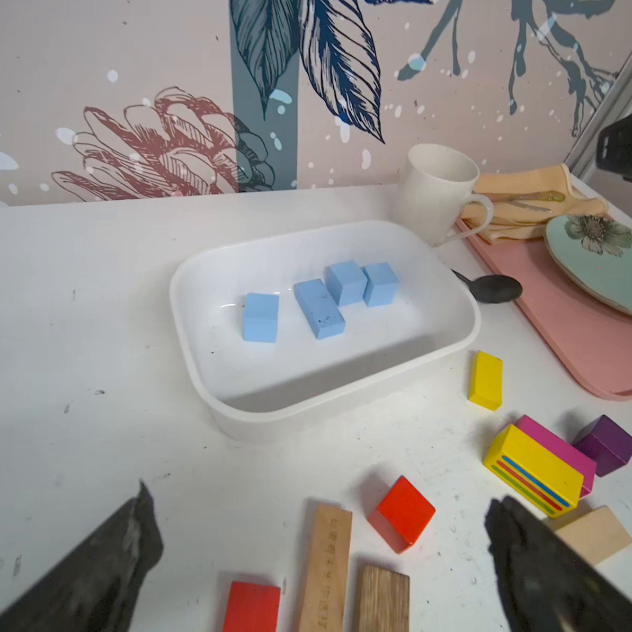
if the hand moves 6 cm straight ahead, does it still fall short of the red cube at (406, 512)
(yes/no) yes
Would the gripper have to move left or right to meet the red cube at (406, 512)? Right for the red cube at (406, 512).
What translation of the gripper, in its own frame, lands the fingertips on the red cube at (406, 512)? Move 5.7 cm to the right, 12.6 cm down and 8.9 cm forward.
